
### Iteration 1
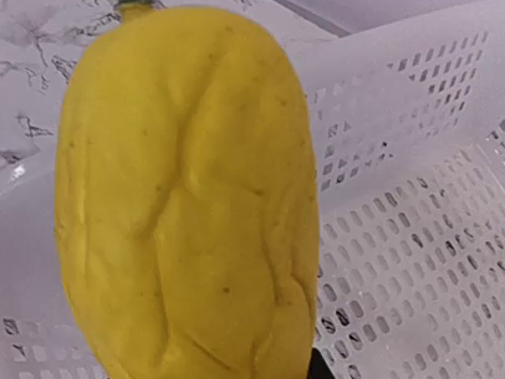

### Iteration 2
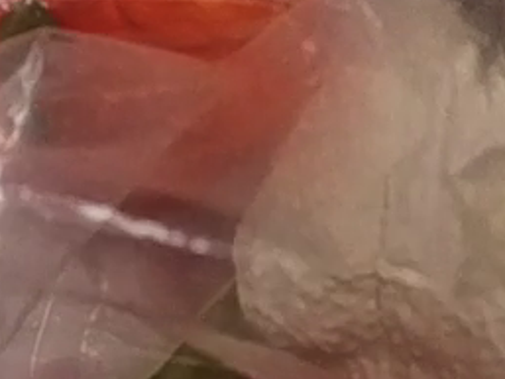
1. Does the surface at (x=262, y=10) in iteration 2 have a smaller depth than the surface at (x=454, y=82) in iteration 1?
Yes

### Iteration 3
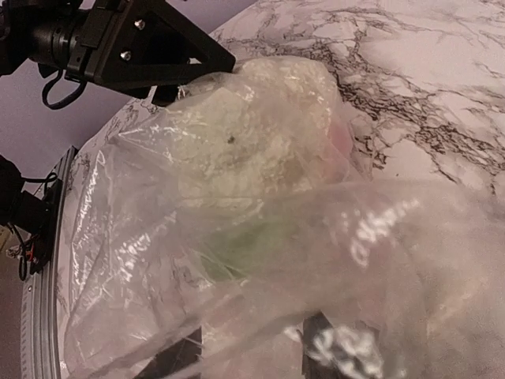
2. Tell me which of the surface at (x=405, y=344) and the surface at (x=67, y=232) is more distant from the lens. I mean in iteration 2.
The surface at (x=67, y=232)
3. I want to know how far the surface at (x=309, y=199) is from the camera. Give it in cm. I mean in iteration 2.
Roughly 8.6 cm
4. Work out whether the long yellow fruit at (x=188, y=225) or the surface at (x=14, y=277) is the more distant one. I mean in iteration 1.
The surface at (x=14, y=277)
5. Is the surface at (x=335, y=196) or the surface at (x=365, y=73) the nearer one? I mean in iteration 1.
The surface at (x=365, y=73)
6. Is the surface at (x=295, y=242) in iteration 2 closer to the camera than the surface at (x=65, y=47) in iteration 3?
Yes
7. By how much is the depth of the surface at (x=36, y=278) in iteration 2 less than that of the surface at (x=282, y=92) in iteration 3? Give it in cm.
4.3 cm
